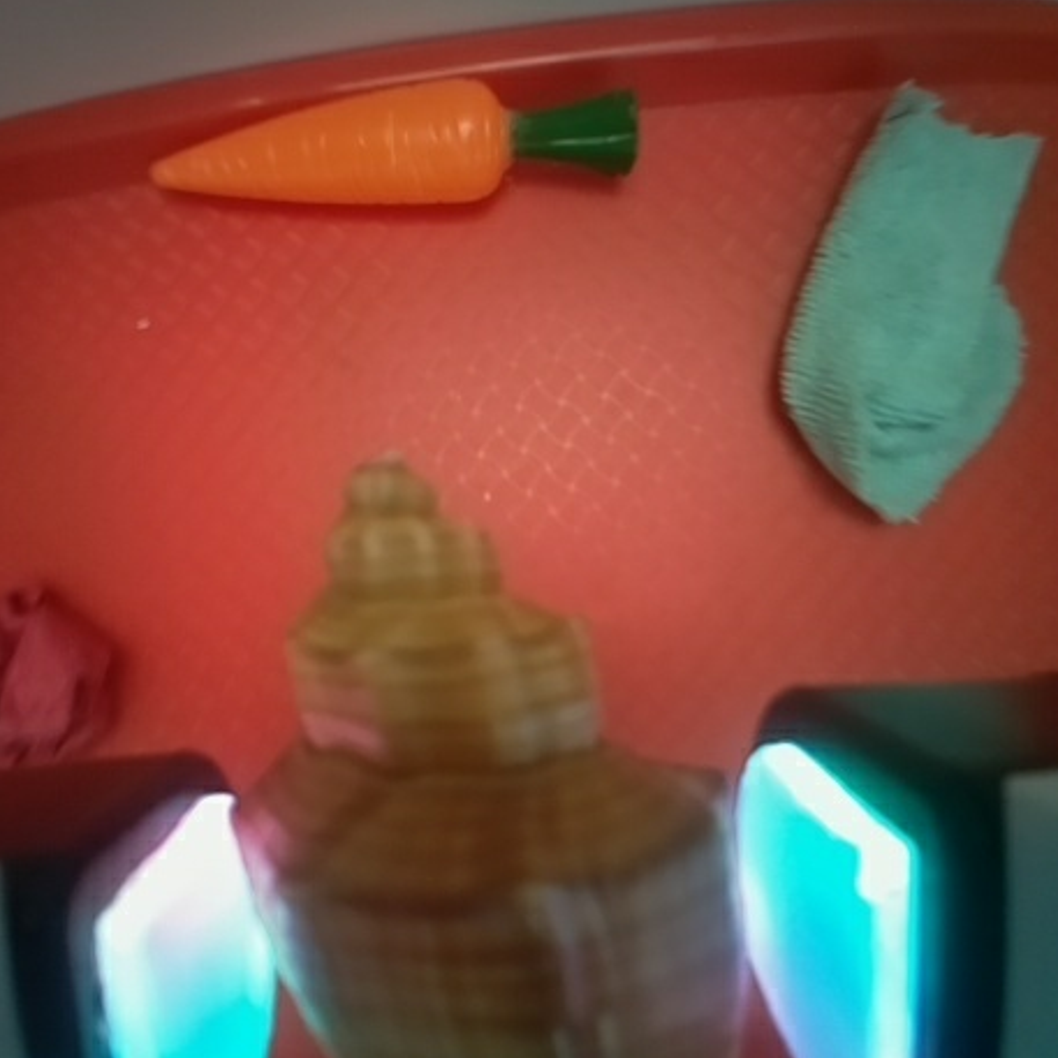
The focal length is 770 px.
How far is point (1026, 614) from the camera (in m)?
0.206
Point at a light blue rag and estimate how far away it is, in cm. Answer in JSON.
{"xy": [904, 334], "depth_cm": 18.1}
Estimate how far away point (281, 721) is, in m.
0.211
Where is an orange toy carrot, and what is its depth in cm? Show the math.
Location: (436, 142)
Opposite edges: (159, 160), (635, 128)
Span in the image = √((635 − 159)² + (160 − 128)²) = 477 px
True span ≈ 12.2 cm
Depth = focal length × true span ÷ span in the image = 770 × 12.2 ÷ 477 = 19.7 cm
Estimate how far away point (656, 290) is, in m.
0.204
